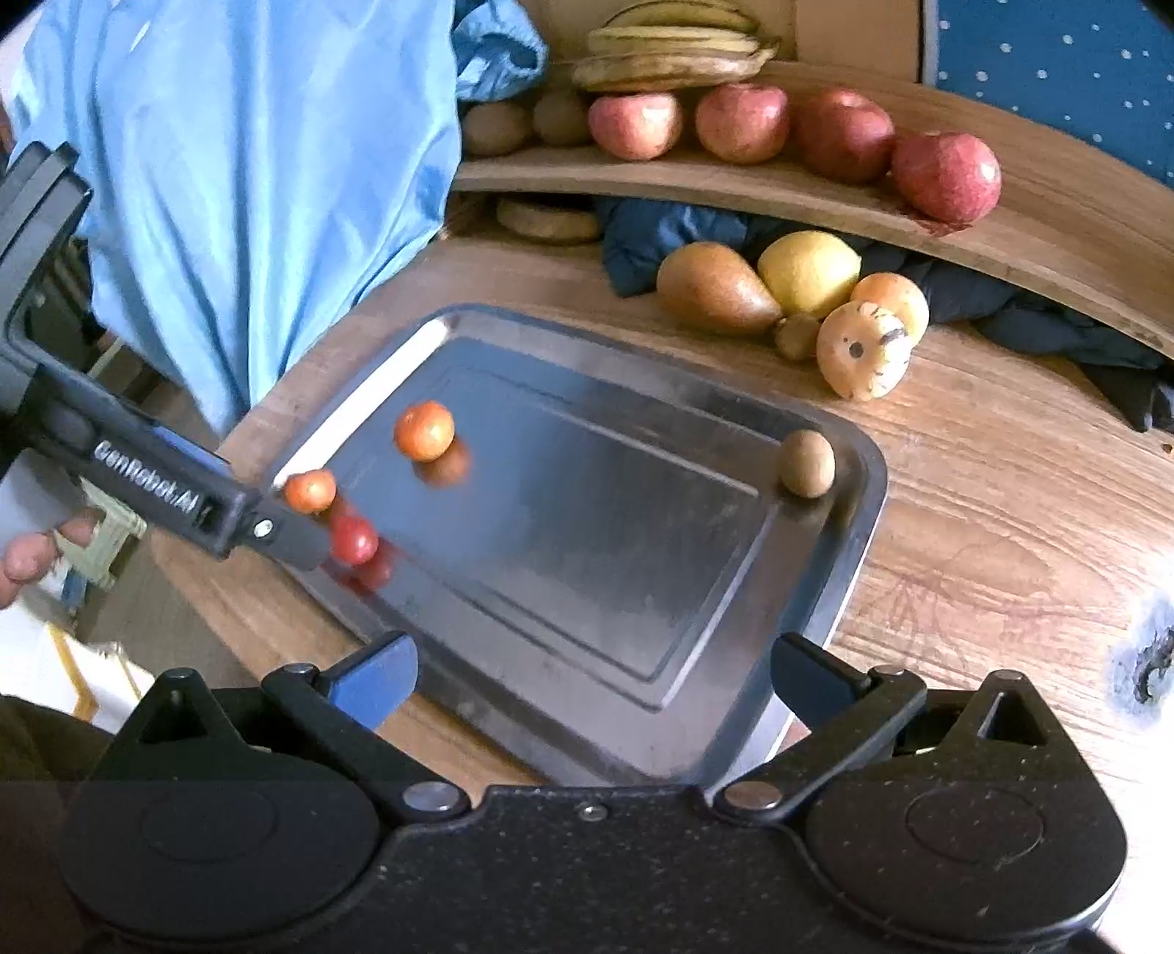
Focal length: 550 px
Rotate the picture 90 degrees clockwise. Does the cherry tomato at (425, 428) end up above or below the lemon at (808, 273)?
Above.

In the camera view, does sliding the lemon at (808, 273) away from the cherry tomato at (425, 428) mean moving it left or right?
Right.

